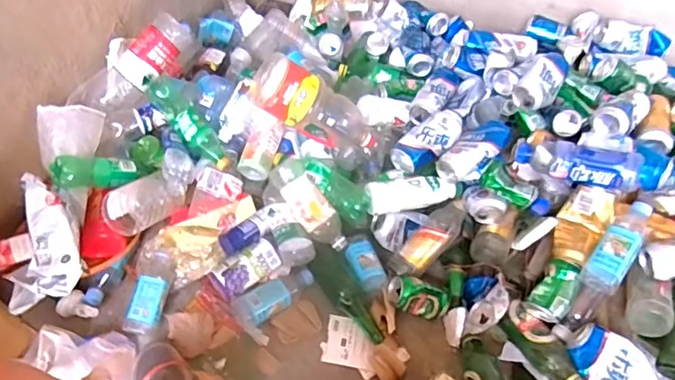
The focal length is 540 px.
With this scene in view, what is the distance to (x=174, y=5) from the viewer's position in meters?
1.374

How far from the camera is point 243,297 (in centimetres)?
102.4

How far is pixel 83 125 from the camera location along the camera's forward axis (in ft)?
3.282

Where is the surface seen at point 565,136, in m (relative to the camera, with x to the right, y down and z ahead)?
(0.459, -0.108, 1.133)

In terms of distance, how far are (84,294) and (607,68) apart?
1.169 meters

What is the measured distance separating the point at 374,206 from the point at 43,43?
724 millimetres

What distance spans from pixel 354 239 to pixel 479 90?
0.454 m

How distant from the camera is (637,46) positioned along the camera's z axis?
1289 millimetres

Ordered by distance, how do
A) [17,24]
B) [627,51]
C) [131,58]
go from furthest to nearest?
[627,51] → [131,58] → [17,24]

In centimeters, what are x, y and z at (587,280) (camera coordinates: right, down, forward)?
(44.1, 16.1, 98.9)

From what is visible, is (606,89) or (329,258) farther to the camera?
(606,89)

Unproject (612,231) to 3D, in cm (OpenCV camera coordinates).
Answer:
(48.7, 7.4, 99.7)

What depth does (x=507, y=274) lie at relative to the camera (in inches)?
41.94

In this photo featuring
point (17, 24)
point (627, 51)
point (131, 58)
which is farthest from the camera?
point (627, 51)

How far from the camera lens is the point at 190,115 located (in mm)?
1081

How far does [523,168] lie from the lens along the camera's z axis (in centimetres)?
112.6

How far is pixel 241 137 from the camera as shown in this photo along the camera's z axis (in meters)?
1.152

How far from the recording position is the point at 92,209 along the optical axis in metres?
1.020

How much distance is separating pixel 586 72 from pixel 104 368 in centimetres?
120.2

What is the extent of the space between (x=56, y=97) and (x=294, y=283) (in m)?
0.632

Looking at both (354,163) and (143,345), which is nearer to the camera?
(143,345)

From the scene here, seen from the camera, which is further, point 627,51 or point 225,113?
point 627,51

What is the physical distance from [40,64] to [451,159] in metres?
0.837
